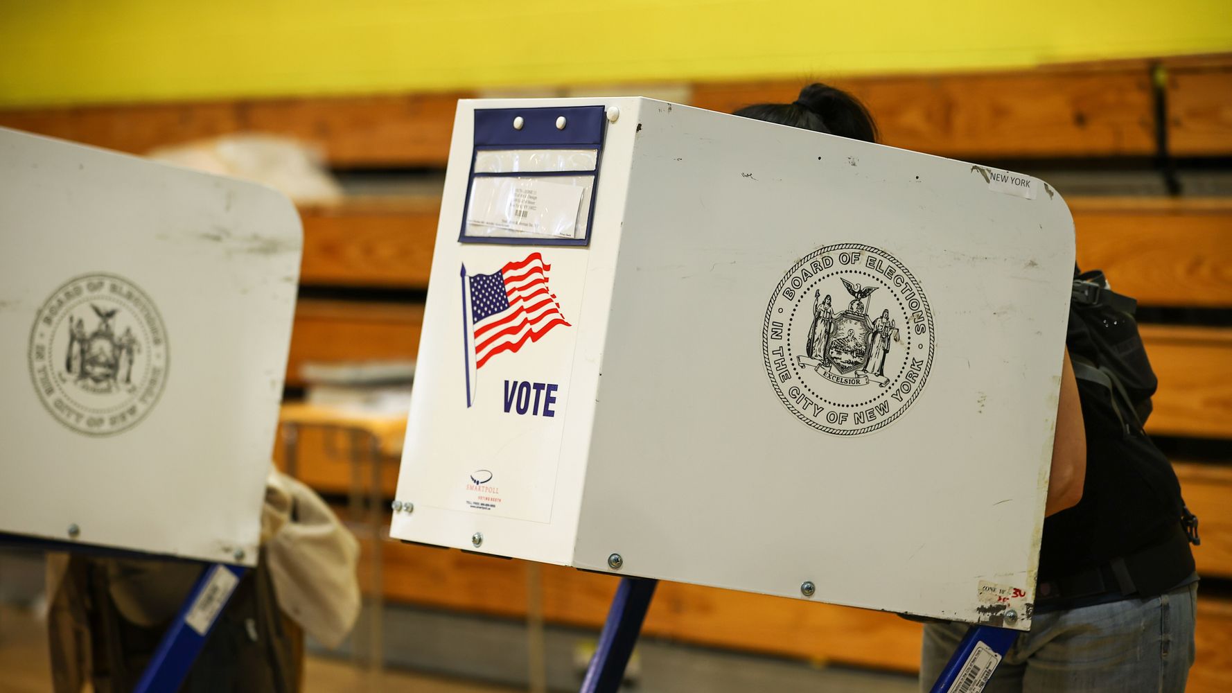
the white paper in pouch @ <525, 206> distance from viewpoint:
1.72m
measured depth of the black backpack @ <1115, 360>:
1.85m
the second voting booth @ <741, 359> distance from lens:
1.68m
point <1075, 551> depth:
1.81m
measured distance the second voting booth @ <741, 359> to point <993, 532>:
0.34m
camera range to point <804, 585>:
1.70m
d(the black backpack @ <1115, 360>, the white paper in pouch @ <525, 206>):
0.71m
